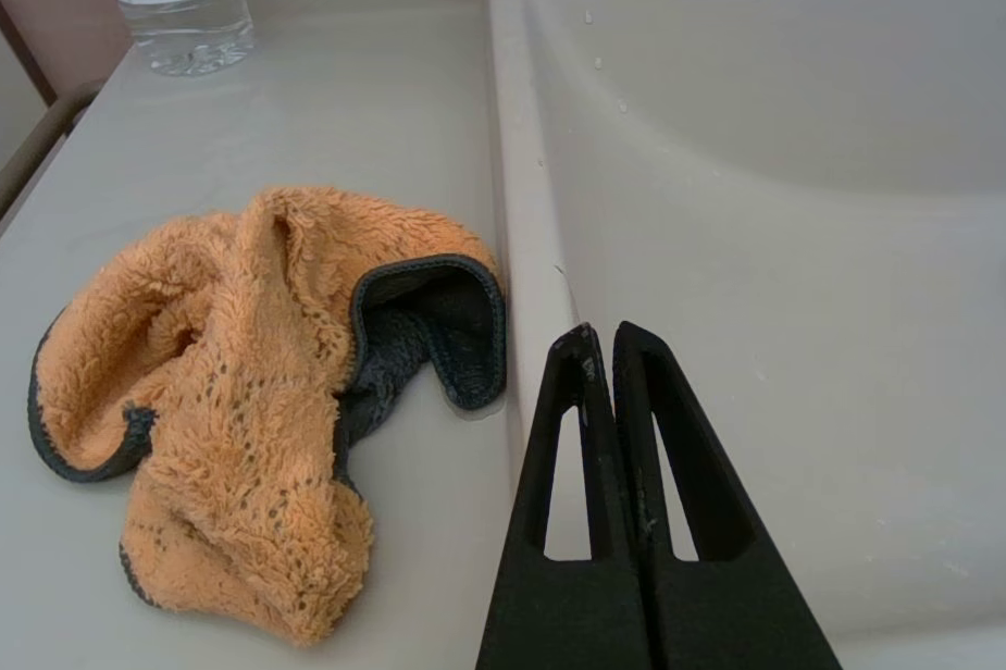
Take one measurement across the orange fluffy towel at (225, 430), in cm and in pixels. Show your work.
Physical size: about 14.3 cm
Opposite edges: (125, 573), (387, 202)
Apparent size = sqrt((387 - 125)^2 + (573 - 202)^2) = 454 px
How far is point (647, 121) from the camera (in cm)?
41.8
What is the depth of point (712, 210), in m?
0.397
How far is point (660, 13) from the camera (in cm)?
39.3
